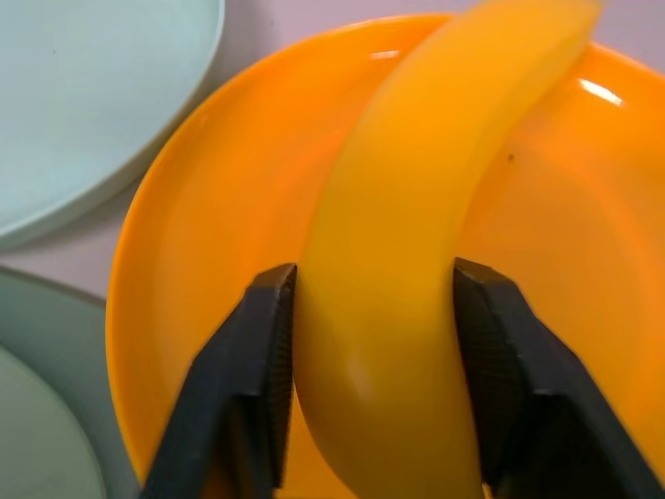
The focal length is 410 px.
Input: Is the separation between the surface at x=164, y=363 and the camera under 7 centimetres? Reply YES or NO.
Output: NO.
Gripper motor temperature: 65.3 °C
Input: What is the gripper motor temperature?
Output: The gripper motor temperature is 65.3 °C.
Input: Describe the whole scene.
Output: A gripper with two dark fingers is around a curved yellow object that looks like a banana, over a round orange plate. Parts of other pale, rounded dishes are visible on the left. The surface beneath is a light greyish colour.
Input: Depth to the curved yellow banana at x=416, y=260, please.
Output: Approx. 8.5 centimetres.
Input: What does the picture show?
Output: A dark two-fingered gripper is around a yellow banana-shaped object above an orange plate.
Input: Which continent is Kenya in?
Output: Kenya is in Africa.
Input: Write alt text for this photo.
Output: Close-up of a yellow banana-like object between dark gripper fingers over an orange plate.
